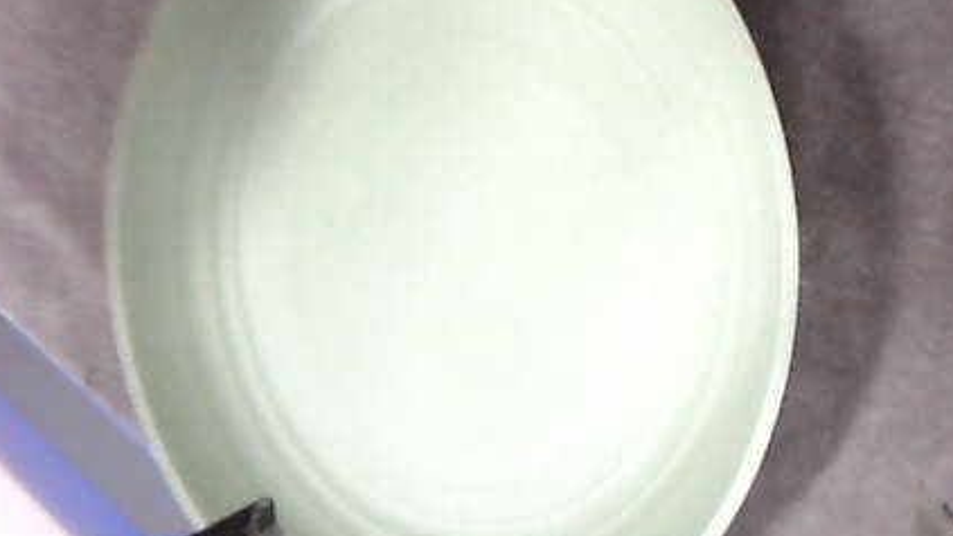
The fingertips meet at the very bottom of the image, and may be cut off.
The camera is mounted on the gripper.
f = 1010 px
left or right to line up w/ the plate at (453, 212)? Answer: left
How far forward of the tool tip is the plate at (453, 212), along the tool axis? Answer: approx. 0.130 meters
